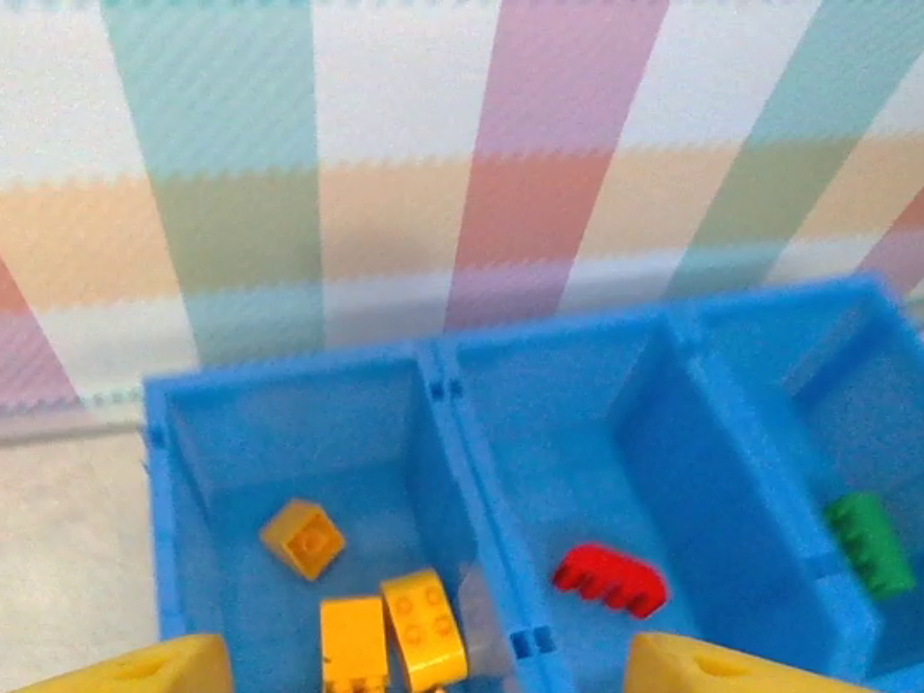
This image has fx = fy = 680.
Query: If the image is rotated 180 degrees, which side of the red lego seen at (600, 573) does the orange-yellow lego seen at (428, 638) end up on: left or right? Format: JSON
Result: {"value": "right"}
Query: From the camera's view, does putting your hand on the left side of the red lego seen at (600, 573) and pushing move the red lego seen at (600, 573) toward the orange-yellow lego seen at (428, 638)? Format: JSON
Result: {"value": "no"}
